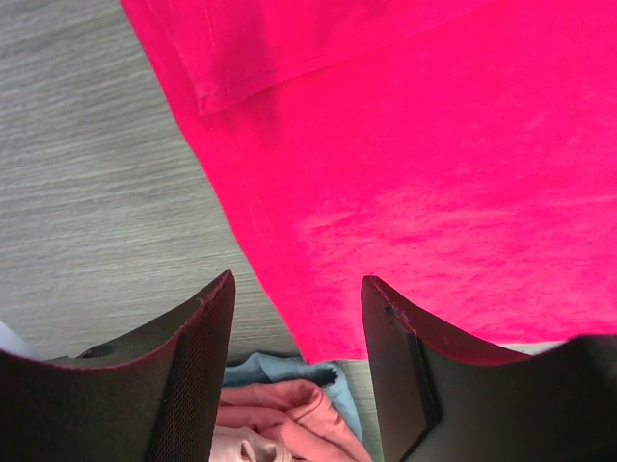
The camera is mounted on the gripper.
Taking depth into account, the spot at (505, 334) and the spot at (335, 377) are 118mm apart.
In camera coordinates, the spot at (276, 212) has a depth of 194mm.
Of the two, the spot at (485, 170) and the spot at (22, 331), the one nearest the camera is the spot at (485, 170).
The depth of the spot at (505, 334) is 244mm.
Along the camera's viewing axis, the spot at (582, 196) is 178mm out.
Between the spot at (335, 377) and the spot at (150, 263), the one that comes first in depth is the spot at (150, 263).
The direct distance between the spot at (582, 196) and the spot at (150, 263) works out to 232mm.
